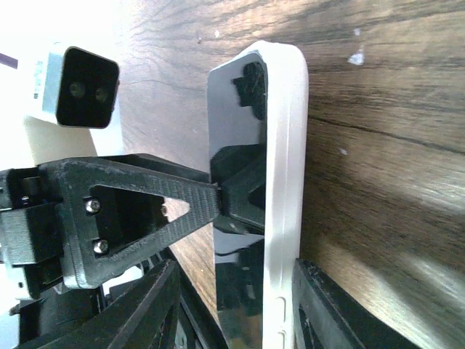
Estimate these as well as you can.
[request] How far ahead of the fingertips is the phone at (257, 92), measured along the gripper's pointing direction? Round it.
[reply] ~3 centimetres
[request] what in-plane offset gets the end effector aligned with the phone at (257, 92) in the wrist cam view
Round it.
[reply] right: 1 centimetre, up: 5 centimetres
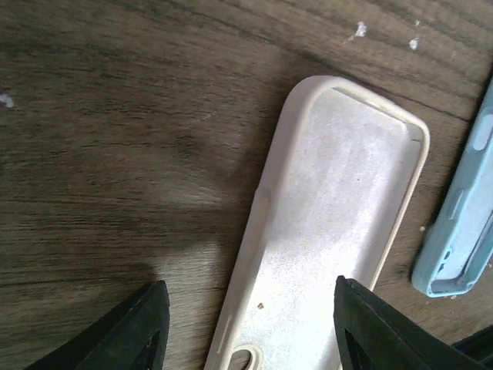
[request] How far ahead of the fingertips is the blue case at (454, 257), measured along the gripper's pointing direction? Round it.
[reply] ~9 centimetres
